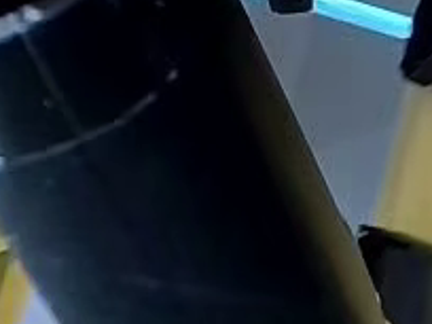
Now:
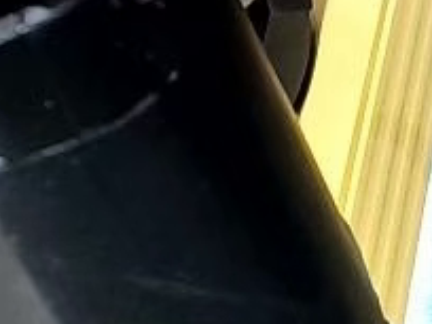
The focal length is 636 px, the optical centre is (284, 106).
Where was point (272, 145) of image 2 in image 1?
on the gripper
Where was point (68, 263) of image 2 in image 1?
on the gripper
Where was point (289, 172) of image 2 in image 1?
on the gripper
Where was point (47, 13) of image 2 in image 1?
on the gripper
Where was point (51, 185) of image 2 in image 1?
on the gripper
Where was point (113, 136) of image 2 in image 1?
on the gripper
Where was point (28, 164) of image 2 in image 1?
on the gripper
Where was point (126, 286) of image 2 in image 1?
on the gripper
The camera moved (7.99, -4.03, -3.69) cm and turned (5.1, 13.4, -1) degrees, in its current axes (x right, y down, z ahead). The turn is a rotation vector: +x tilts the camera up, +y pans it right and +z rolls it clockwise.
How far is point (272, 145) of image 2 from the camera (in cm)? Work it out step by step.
Match in image 1: it moves with the camera, so can't triangulate
Estimated depth: about 6.9 cm
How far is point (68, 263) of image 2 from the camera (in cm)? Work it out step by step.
Match in image 1: it moves with the camera, so can't triangulate
Estimated depth: about 6.4 cm
